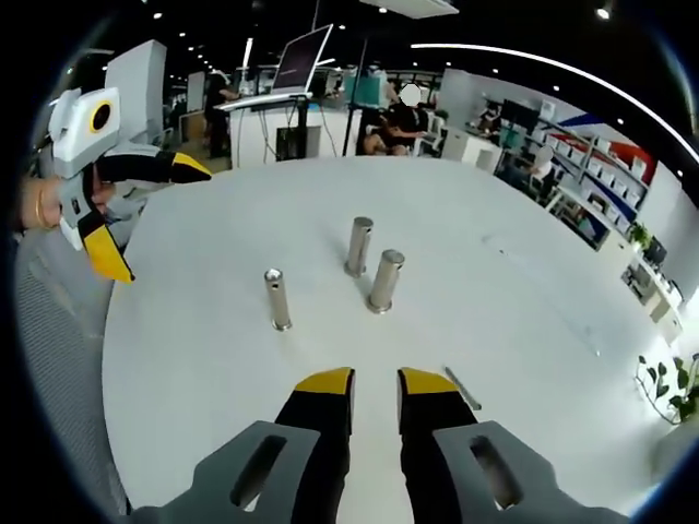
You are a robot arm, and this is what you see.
Question: Depth comparison between the surface at (258, 123) and the surface at (494, 103): which is farther?
Answer: surface at (494, 103)

Question: Is the surface at (524, 350) or is the surface at (535, 155) the farther one from the camera?
Answer: surface at (535, 155)

Question: Need depth of the surface at (319, 224) from the camera. I need it in metres.
Answer: 0.3

